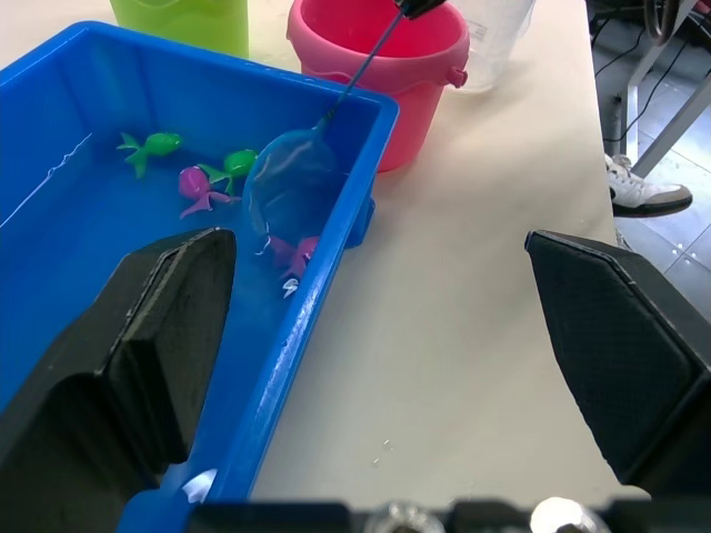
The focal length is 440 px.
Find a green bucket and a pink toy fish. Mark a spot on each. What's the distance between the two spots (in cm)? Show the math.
Green bucket: pixel (213, 24), depth: about 32.4 cm
Pink toy fish: pixel (193, 185), depth: about 25.6 cm
Difference across the image: about 13.4 cm
Depth difference = 32.4 - 25.6 = 6.8 cm
Total distance = sqrt(difference across the image^2 + depth difference^2) = sqrt(13.4^2 + 6.8^2) = 15.0 cm
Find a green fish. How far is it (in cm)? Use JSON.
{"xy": [159, 143], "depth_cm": 27.6}
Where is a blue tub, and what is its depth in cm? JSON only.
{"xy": [100, 80], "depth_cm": 26.8}
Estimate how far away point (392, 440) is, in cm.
21.1
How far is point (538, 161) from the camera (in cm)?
35.6
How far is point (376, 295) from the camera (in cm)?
25.5
